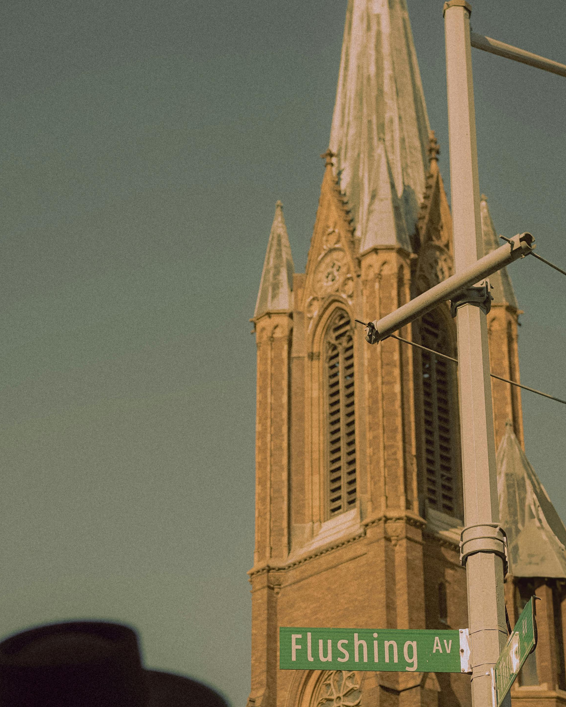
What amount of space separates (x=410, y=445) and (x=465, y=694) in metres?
7.19

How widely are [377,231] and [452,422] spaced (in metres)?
6.35

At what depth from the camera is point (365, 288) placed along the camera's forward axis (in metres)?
44.9

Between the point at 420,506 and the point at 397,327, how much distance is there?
30473 millimetres

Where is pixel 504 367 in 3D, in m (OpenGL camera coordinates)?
(7.09, -0.48, -48.04)

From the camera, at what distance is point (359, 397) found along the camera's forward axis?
143 ft

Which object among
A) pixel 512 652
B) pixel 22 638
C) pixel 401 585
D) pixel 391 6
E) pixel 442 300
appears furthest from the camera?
pixel 391 6

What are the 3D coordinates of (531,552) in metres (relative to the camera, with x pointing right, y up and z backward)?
(6.56, -5.26, -39.25)

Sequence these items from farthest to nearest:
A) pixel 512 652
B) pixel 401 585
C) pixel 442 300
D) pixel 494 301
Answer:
1. pixel 494 301
2. pixel 401 585
3. pixel 442 300
4. pixel 512 652

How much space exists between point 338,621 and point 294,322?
36.8 ft

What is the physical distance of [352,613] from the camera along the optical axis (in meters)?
39.4

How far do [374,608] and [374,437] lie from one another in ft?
17.9

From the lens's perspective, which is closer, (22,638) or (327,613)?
(22,638)

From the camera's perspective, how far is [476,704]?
28.9 ft

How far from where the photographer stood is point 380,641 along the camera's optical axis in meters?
10.2

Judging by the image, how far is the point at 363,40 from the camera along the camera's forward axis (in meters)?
54.6

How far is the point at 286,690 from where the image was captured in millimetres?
40516

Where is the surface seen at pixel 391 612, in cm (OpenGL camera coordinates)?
(282, -675, -3844)

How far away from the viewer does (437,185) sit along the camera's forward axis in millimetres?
48798

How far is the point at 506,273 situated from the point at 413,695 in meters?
18.1

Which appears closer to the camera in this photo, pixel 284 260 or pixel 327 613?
pixel 327 613

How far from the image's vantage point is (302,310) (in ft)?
155

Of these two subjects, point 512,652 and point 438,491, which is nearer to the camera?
point 512,652
